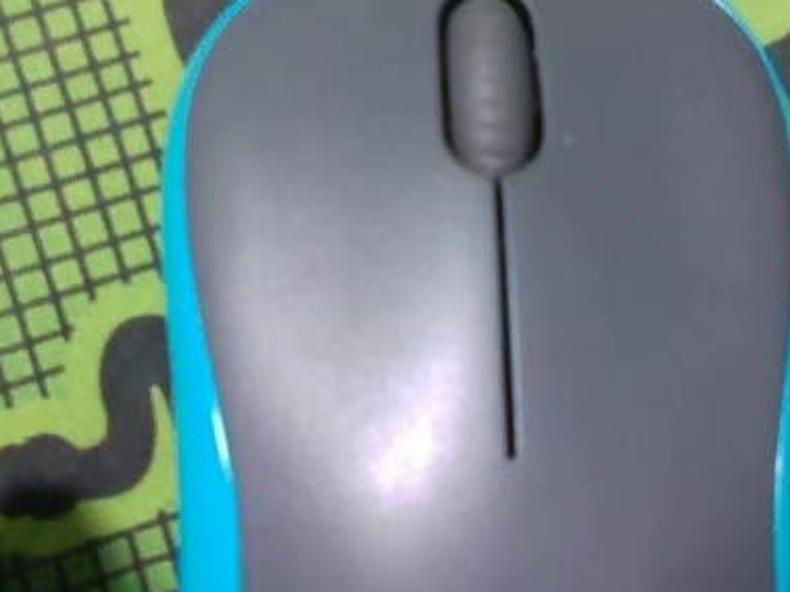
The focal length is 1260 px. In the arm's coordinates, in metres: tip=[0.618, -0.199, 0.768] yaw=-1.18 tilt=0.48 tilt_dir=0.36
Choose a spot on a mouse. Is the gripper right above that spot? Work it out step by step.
Mouse: pixel (495, 344)
Spot straight below the gripper: (460, 536)
Offset right in the image ≈ 0.001 m
Offset up in the image ≈ 0.018 m
Image right, in the arm's axes = (cos(yaw), sin(yaw)) = (cos(-1.18), sin(-1.18)) = (0.381, -0.925)
Image up, in the arm's axes = (-sin(yaw), cos(yaw)) = (0.925, 0.381)
Move = offset right × image right + offset up × image up = 0.001 × (0.381, -0.925) + 0.018 × (0.925, 0.381) = (0.017, 0.006) m
Target = tip + move = (0.618, -0.199) + (0.017, 0.006) = (0.635, -0.193) m
Length of the move = √(0.017² + 0.006²) = 0.018 m
Lined up (within 0.02 m)? 0.018 < 0.02, so yes
